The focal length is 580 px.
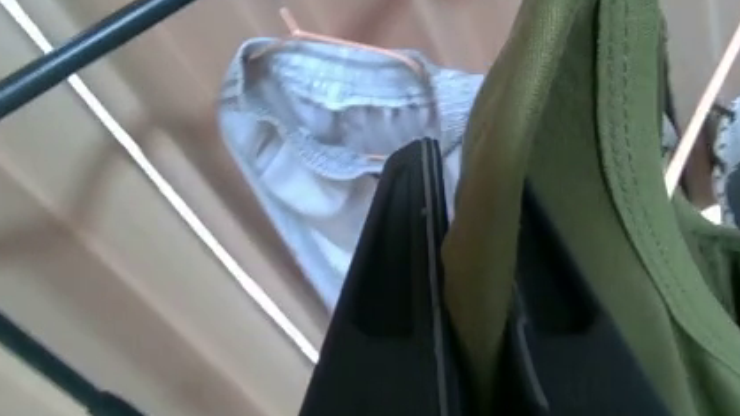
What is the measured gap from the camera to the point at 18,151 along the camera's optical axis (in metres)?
0.553

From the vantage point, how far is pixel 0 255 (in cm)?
59.5

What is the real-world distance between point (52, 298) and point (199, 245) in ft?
0.533

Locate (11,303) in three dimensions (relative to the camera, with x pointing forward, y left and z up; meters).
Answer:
(0.624, 0.371, -0.099)

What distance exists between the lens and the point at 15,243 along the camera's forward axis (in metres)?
0.596

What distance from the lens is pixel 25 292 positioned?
626 mm

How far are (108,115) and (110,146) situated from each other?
0.035 metres

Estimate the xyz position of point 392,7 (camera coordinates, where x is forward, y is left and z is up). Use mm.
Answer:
(636, -24, 224)

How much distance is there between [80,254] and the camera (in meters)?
0.644

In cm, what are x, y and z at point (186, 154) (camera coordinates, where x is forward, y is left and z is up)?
(65.0, 20.2, 6.0)

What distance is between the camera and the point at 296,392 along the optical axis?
93.3cm

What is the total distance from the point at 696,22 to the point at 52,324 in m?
1.008

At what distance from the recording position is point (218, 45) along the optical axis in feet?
1.942

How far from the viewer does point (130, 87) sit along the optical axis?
568mm

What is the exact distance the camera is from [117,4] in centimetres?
52.6
